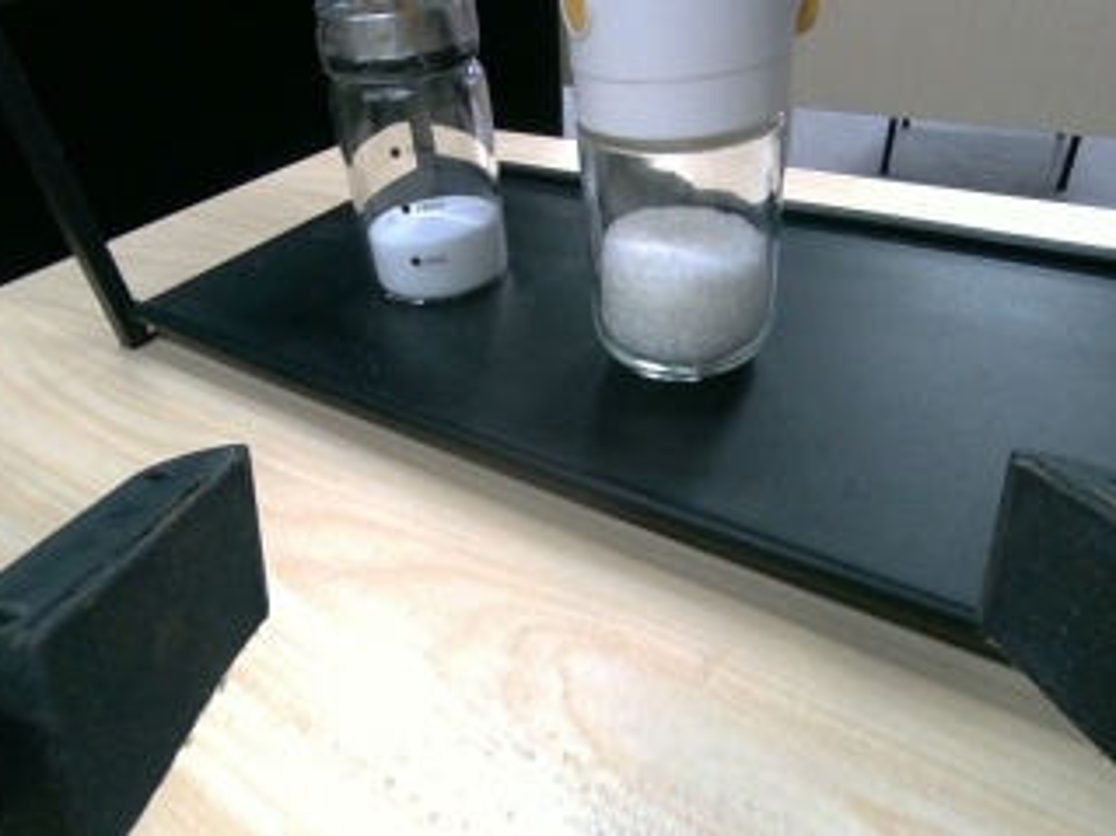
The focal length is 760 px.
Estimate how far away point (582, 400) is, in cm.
24.8
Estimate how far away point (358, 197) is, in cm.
29.1
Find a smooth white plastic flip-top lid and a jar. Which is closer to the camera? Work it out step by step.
Smooth white plastic flip-top lid: pixel (680, 61), depth ≈ 18.4 cm
Jar: pixel (397, 43), depth ≈ 24.9 cm
Depths: 18.4 < 24.9
Answer: smooth white plastic flip-top lid
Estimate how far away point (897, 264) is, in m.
0.299
